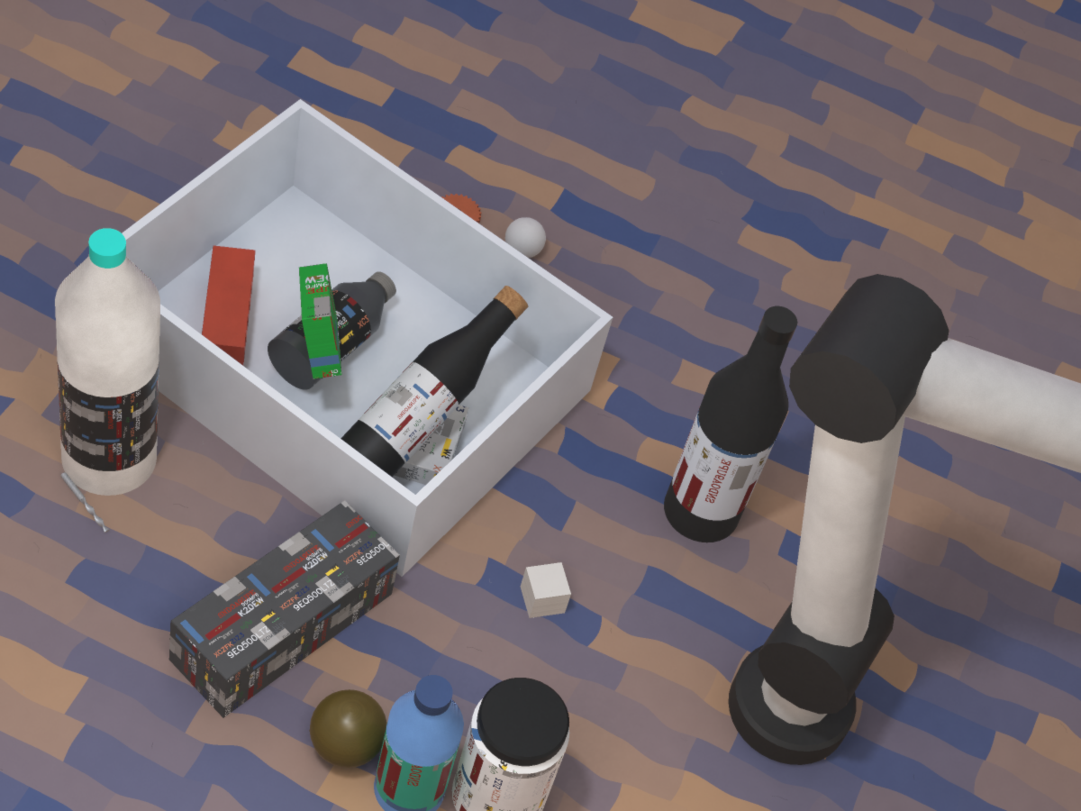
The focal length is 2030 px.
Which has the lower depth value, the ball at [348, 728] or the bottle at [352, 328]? The ball, by the look of it.
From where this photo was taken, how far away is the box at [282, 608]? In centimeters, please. 177 centimetres, roughly.
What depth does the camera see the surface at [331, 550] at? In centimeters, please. The depth is 181 centimetres.
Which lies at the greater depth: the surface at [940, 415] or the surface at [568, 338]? The more distant is the surface at [568, 338].
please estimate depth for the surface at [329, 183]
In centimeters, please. I'd estimate 211 centimetres.
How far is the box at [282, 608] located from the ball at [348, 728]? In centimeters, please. I get 12 centimetres.
